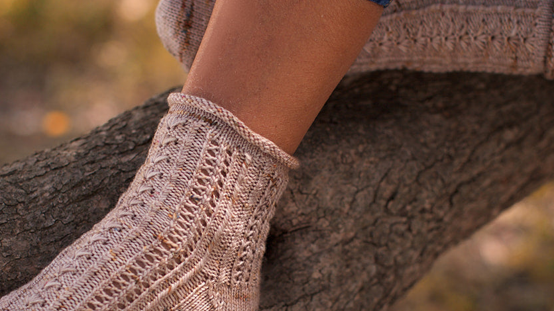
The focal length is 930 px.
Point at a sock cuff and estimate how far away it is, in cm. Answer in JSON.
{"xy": [230, 124], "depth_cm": 54.0}
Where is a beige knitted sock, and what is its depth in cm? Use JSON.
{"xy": [107, 296], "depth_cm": 53.5}
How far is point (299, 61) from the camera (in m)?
0.529
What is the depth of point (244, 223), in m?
0.567
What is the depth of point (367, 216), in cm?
66.0
